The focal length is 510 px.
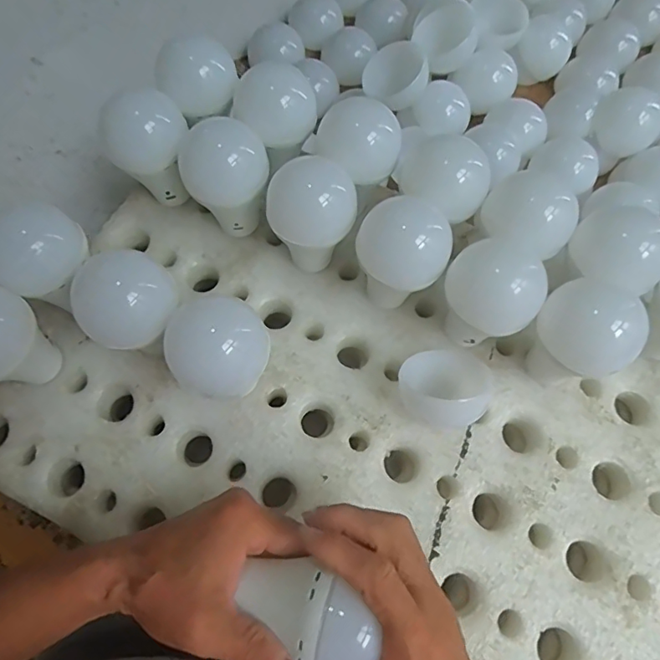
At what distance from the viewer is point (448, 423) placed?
362 millimetres

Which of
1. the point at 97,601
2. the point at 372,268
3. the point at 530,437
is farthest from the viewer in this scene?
the point at 530,437

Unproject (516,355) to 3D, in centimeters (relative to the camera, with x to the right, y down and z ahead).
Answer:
(15.0, 2.1, 41.6)

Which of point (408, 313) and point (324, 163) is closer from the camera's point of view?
point (324, 163)

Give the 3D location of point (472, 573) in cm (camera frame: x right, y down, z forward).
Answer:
(9.7, 16.6, 35.1)

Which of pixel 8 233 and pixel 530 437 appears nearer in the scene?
pixel 8 233

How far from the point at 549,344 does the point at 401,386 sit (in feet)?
0.343

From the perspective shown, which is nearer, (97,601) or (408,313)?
(97,601)

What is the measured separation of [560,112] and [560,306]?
307 mm

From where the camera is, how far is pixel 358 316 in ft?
1.364

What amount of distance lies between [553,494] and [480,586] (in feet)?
0.274

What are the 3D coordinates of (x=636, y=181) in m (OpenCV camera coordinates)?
(0.301, -0.146, 0.512)

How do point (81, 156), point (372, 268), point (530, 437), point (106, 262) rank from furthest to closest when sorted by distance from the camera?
point (81, 156) > point (530, 437) > point (372, 268) > point (106, 262)

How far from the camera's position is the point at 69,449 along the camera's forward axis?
369 millimetres

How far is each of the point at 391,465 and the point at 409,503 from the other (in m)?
0.053

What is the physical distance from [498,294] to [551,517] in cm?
16.4

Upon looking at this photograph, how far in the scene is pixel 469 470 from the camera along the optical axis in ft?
1.230

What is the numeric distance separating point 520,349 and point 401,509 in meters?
0.161

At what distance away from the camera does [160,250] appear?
0.432m

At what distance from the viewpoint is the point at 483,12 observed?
0.566 m

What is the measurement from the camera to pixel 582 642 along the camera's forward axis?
0.339m

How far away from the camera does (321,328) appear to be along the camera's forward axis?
414mm

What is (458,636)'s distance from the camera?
0.866ft
